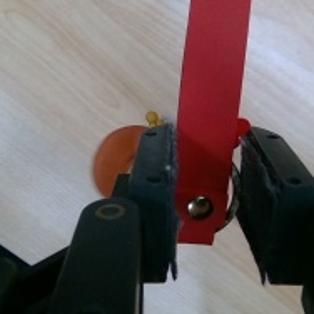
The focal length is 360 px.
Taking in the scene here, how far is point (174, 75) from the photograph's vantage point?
0.895 ft

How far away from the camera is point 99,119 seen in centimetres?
27.3

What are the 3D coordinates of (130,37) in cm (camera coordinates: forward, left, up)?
(26.8, 1.9, 8.9)

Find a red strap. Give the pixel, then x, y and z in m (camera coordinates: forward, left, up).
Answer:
(214, 69), at (0.086, -0.014, 0.021)

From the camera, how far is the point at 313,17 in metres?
0.276

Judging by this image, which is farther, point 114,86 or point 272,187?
point 114,86

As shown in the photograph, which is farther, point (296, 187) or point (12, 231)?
point (12, 231)

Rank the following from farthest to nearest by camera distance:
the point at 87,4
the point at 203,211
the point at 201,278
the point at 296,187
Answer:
the point at 201,278 > the point at 87,4 > the point at 203,211 > the point at 296,187

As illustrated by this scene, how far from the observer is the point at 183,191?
0.309 feet

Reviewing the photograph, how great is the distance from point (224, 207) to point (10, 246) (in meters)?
0.230

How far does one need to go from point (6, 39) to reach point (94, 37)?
0.205 feet

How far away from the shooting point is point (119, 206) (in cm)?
7.5

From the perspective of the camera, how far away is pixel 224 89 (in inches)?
3.41

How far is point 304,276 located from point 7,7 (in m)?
0.265

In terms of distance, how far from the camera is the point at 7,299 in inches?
2.26

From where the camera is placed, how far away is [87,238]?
6.6cm

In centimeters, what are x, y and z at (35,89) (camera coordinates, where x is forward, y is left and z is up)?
(26.7, 8.8, 4.9)

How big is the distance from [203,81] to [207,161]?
2.0cm
